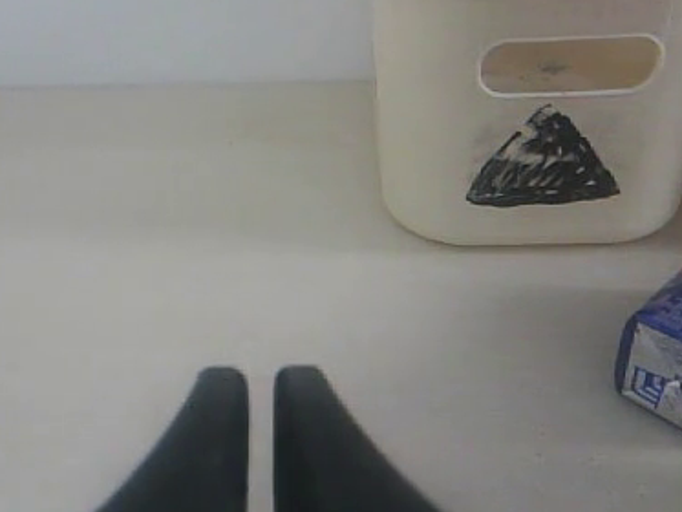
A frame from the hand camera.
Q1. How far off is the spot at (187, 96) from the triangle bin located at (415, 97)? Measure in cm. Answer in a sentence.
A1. In the real scene, the triangle bin located at (415, 97) and the spot at (187, 96) are separated by 28.3 centimetres, point to point.

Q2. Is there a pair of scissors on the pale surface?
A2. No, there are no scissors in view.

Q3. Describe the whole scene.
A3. A cream-colored plastic bin with a slot and a hand-drawn black triangle stands on a pale surface at the upper right. Part of a blue and white box shows at the right edge. Two dark gripper fingers reach in from the bottom, with nothing held between them.

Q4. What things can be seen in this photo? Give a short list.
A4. Cream bin, blue and white box, dark gripper fingers

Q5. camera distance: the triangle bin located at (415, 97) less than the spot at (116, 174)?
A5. yes

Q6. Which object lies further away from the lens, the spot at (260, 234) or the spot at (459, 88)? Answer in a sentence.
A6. Out of the spot at (260, 234) and the spot at (459, 88), the one further from the camera is the spot at (260, 234).

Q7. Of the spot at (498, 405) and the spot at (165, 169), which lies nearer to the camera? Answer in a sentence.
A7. The spot at (498, 405) and the spot at (165, 169) differ in depth, and the closer of them is the spot at (498, 405).

